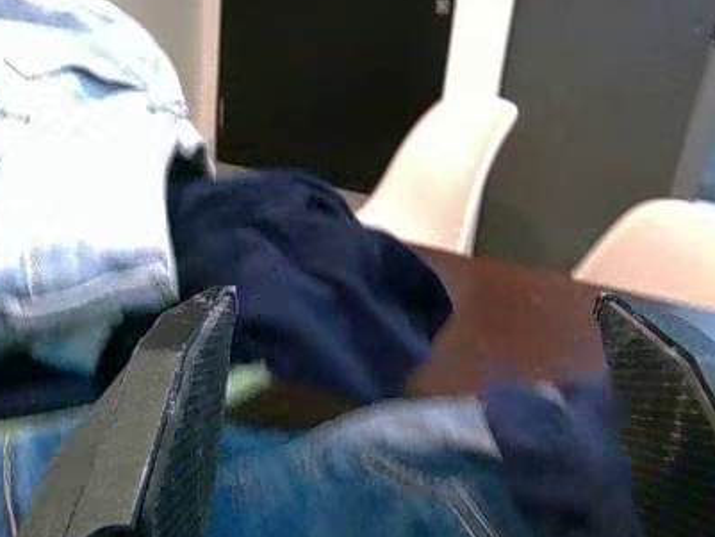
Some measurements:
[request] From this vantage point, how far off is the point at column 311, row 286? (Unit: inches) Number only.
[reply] 12.6
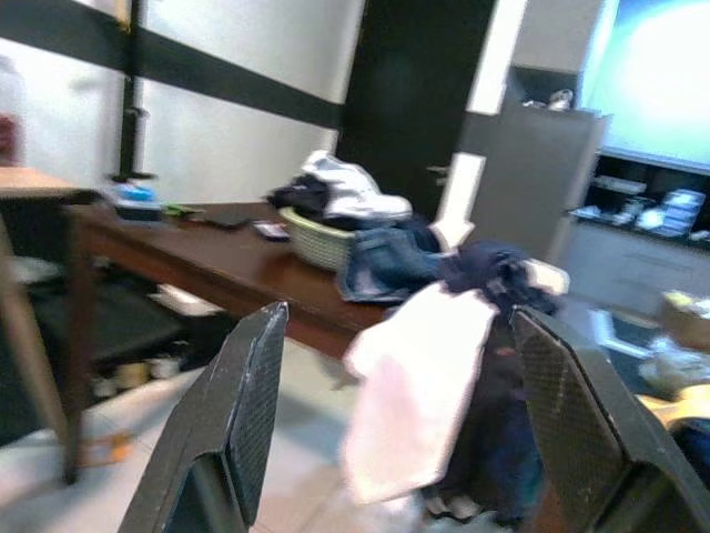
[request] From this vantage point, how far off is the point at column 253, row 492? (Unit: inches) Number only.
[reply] 3.1
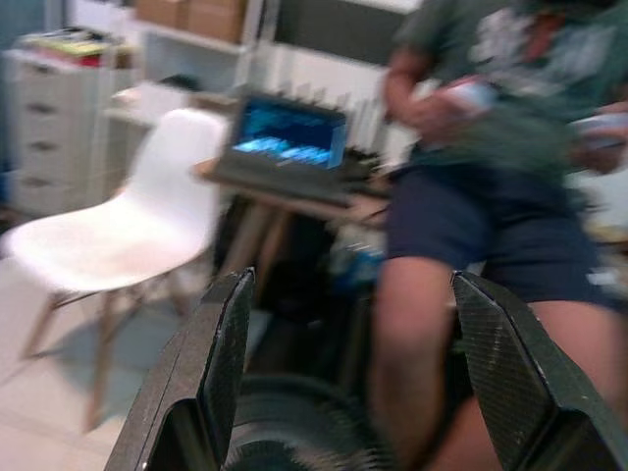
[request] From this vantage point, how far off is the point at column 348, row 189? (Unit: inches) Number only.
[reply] 38.3
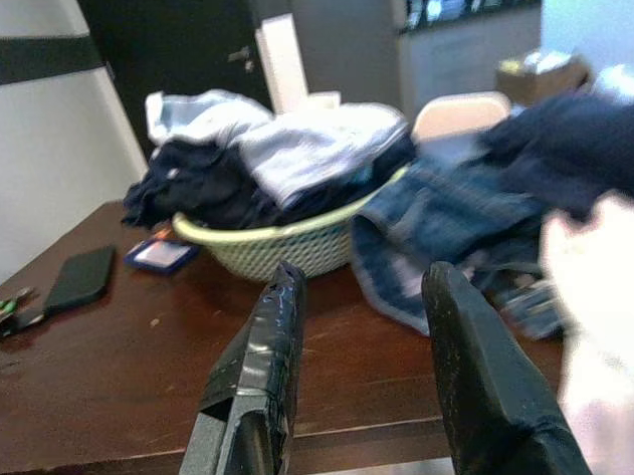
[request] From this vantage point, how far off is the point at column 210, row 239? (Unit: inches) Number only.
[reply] 17.4
